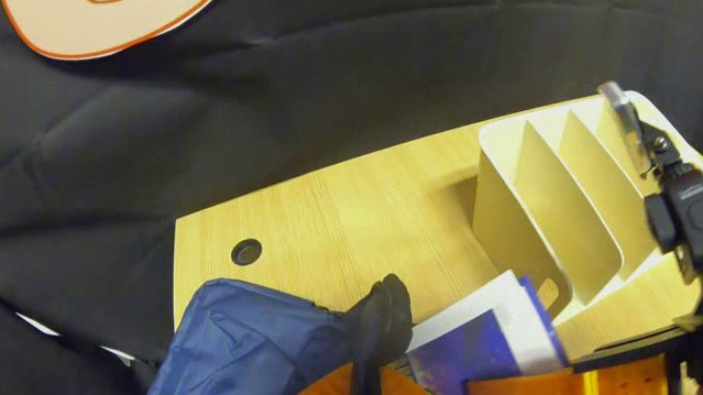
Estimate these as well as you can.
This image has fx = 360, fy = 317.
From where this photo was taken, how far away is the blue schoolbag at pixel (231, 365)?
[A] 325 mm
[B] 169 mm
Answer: A
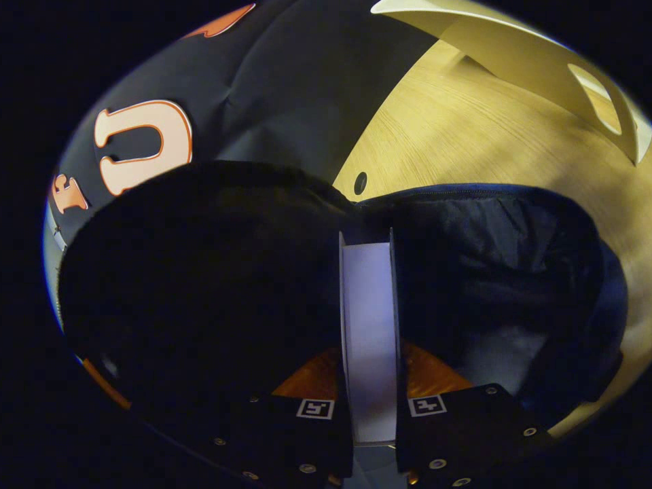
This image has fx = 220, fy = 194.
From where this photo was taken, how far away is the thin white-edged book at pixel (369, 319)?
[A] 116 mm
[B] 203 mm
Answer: A
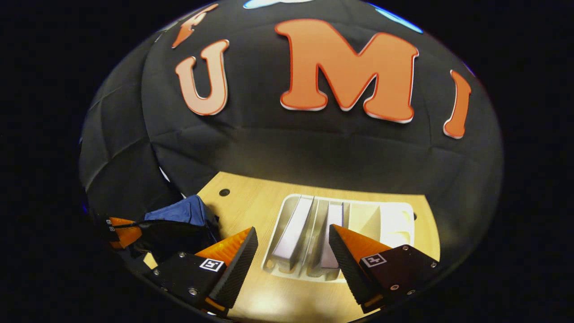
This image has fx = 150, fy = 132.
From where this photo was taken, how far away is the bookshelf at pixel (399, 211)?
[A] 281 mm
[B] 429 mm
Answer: A
